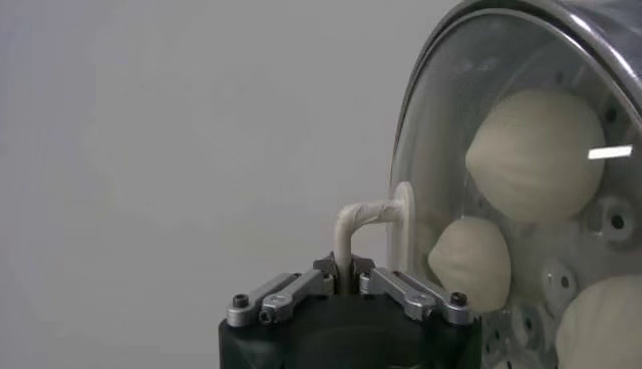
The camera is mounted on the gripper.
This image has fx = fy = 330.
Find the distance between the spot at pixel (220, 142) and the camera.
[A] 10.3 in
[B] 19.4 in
B
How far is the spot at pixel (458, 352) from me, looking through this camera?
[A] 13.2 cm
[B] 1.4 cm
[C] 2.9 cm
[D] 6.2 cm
A
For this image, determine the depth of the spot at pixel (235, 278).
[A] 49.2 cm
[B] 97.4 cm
A
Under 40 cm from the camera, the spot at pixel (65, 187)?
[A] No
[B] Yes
A
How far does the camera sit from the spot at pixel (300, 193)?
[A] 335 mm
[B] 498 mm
B
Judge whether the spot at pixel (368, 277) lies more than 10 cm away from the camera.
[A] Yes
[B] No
A
